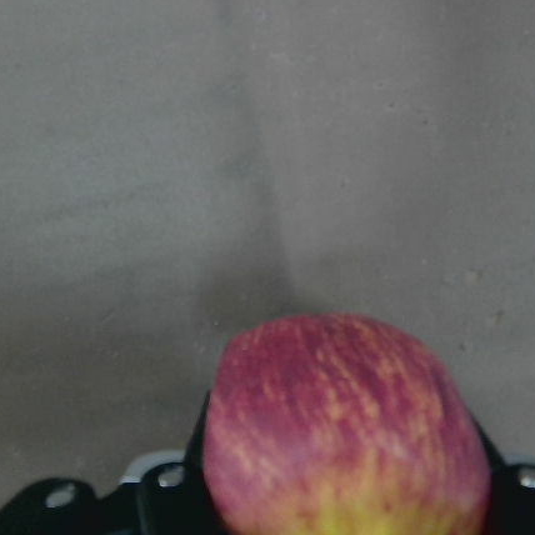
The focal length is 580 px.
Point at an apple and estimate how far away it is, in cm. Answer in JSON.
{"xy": [340, 428], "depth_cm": 9.6}
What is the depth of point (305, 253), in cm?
14.8
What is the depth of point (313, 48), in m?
0.140
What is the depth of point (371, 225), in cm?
14.7
